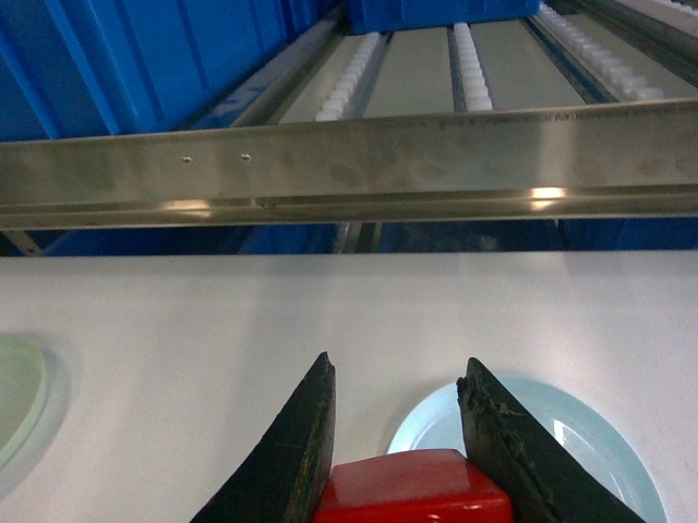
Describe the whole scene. Two dark gripper fingers hold a red block over a white table, with a light blue plate behind them and part of a pale green dish at the left edge. Behind the table is a metal rack with rows of white rollers. Blue plastic bins sit on the rack, and more blue shows beneath it.
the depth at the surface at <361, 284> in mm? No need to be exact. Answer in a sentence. It's roughly 470 mm from the lens.
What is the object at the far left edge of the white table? A pale green round plate or dish
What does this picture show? A gripper is holding a red block above a white table with two round dishes, in front of a metal roller rack with blue bins.
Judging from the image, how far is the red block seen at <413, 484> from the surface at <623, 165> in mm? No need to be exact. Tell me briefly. About 353 mm.
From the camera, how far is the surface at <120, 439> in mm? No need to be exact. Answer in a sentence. Its depth is about 384 mm.
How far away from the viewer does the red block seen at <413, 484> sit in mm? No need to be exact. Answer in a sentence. It's roughly 76 mm from the lens.
